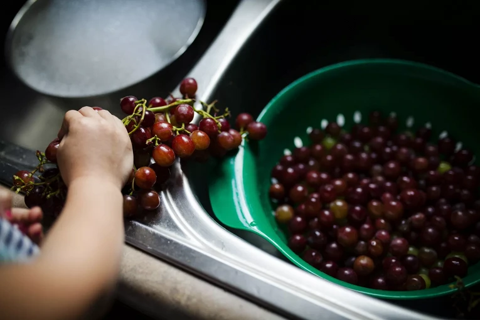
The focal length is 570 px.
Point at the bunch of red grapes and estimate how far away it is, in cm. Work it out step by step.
Pixel: (149, 144)
Edges: (16, 191), (247, 113)
Size in pixels = √((247 − 16)² + (191 − 113)²) = 244 px
True size ≈ 21.0 cm
Distance from the camera = focal length × true size / size in pixels = 570 × 21.0 / 244 = 49.1 cm
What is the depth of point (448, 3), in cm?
61.3
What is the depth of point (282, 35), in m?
0.644
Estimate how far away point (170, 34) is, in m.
0.665
